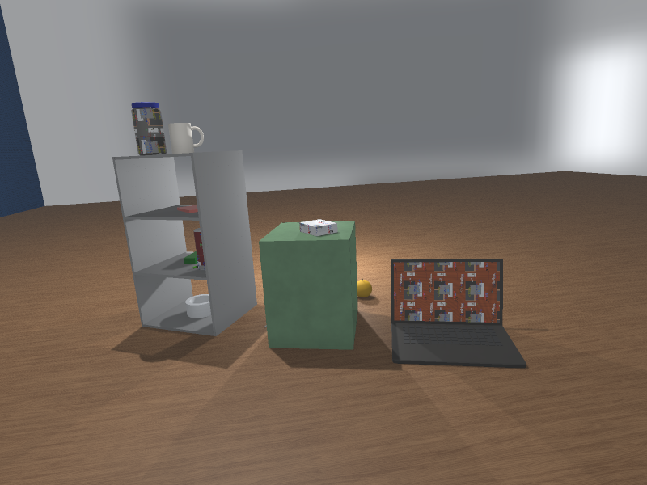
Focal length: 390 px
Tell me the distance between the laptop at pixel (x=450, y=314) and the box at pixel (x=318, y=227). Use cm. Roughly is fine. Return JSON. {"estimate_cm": 49}
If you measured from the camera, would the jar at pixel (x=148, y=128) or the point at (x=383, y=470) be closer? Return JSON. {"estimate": "point at (x=383, y=470)"}
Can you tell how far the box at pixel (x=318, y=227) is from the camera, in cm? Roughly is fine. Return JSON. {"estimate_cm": 109}
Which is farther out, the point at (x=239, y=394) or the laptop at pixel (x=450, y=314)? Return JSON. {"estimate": "laptop at pixel (x=450, y=314)"}
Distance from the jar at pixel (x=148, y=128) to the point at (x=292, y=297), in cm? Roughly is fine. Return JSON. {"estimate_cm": 66}
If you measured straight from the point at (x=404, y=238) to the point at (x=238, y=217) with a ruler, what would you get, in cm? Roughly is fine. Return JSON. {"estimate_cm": 129}
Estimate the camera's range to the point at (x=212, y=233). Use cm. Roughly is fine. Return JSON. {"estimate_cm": 119}
